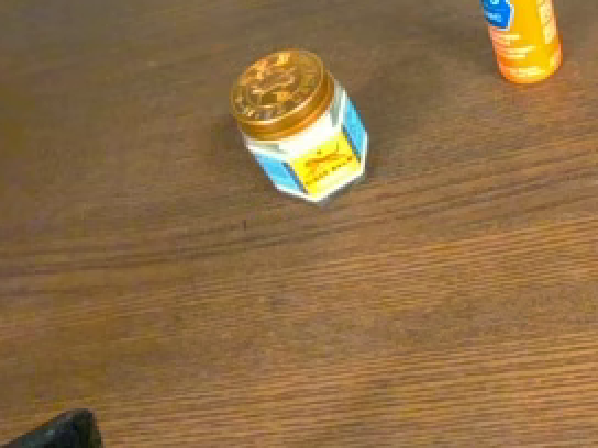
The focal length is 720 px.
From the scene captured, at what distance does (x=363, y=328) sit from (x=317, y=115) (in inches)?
3.14

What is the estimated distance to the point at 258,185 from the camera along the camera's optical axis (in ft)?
1.055

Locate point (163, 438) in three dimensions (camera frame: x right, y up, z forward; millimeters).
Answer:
(-44, -74, 265)

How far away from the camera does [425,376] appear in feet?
0.763

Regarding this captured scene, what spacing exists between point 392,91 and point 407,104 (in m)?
0.013

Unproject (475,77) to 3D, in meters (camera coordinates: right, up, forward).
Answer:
(0.078, 0.065, 0.305)

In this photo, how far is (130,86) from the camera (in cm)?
41.1

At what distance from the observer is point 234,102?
281 mm

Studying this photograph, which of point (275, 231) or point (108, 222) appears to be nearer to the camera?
point (275, 231)

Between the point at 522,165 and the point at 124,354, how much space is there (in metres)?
0.169

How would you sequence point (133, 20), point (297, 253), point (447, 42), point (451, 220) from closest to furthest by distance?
point (451, 220) → point (297, 253) → point (447, 42) → point (133, 20)

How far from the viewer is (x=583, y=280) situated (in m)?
0.226

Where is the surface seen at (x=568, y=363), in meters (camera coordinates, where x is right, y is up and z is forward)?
(0.084, -0.044, 0.213)

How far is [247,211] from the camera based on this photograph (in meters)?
0.315

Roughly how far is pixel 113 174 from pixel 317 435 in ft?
0.610

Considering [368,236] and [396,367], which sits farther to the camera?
[368,236]

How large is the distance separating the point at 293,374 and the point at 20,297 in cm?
14.5

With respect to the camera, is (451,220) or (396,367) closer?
(396,367)

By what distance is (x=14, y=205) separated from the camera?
0.388 metres

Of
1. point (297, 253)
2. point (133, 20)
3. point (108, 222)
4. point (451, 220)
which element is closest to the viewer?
point (451, 220)

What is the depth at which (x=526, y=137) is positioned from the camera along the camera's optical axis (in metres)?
0.273

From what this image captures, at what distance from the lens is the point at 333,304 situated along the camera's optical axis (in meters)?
0.267

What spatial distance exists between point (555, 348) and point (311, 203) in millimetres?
122
